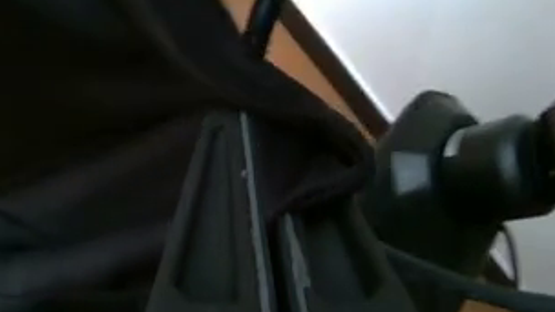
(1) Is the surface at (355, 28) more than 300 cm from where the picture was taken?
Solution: no
